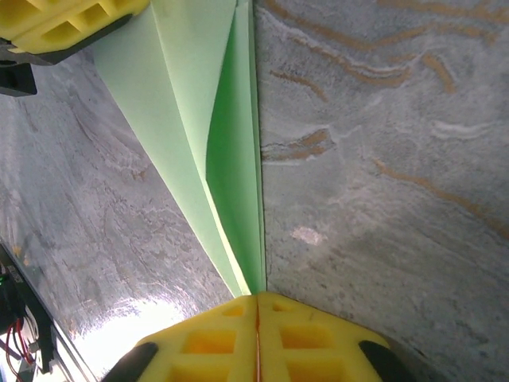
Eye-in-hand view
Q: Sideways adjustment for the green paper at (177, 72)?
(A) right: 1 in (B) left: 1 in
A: (B)
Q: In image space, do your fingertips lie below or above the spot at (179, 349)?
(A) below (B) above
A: (B)
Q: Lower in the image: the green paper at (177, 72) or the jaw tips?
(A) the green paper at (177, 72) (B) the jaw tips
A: (B)
